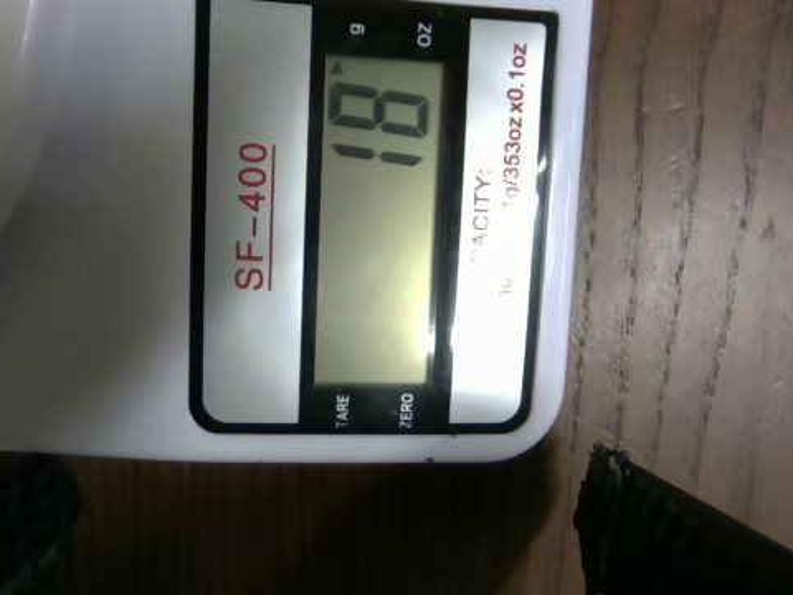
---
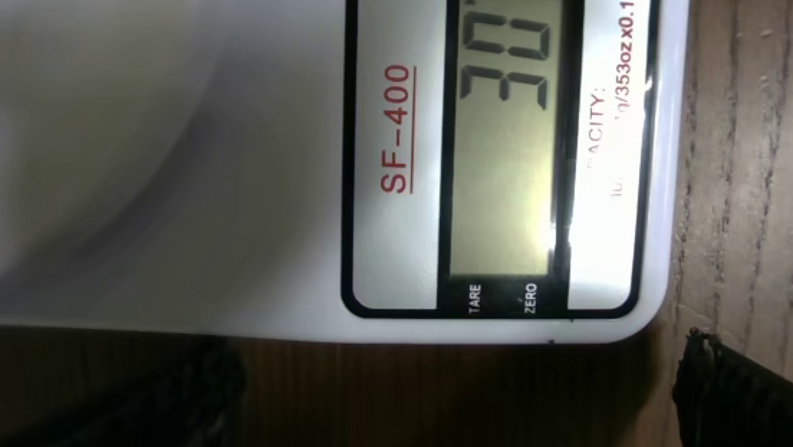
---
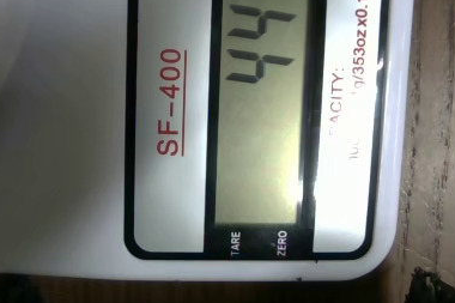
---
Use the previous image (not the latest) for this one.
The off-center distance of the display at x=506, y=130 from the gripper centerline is 0.4 in to the right.
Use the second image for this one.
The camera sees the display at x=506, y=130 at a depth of 3.4 in.
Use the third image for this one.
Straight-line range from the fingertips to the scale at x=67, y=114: 2.2 in.
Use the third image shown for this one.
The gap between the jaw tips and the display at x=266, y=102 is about 1.9 in.
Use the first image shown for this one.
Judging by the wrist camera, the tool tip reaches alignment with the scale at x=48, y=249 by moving up.
